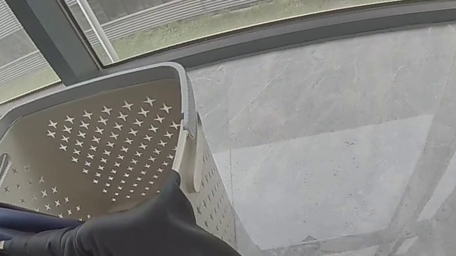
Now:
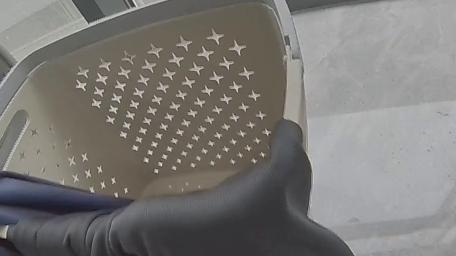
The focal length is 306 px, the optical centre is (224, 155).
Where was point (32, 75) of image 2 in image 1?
[12, 126]
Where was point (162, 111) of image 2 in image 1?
[115, 153]
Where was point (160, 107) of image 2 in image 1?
[113, 150]
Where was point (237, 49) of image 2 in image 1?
[166, 108]
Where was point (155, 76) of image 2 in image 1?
[108, 127]
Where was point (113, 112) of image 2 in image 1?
[77, 154]
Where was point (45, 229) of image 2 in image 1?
[32, 240]
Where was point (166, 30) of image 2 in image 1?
[114, 96]
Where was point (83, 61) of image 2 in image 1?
[52, 116]
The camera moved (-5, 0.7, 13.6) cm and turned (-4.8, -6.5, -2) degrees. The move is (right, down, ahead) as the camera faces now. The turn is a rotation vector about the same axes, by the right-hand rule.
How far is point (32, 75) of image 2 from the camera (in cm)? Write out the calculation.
Same point in image 1: (12, 126)
Lens distortion: too large to triangulate
Estimated depth ≈ 38.2 cm
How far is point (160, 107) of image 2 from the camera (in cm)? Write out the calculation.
Same point in image 1: (113, 150)
Lens distortion: small
Without the rotation = (113, 150) rotated by (4.8, 6.5, 2) degrees = (151, 122)
Disparity in y = 122 − 107 = 15 px
Pixels from centre = 122 − 155 = -33 px
Depth = (focal length × move down − pixels from centre × move ahead) / disparity = (306 × 0.7 − (-33) × 13.6) / 15 = (214.2 − (-448.8)) / 15 = 663 / 15 = 44.2 cm
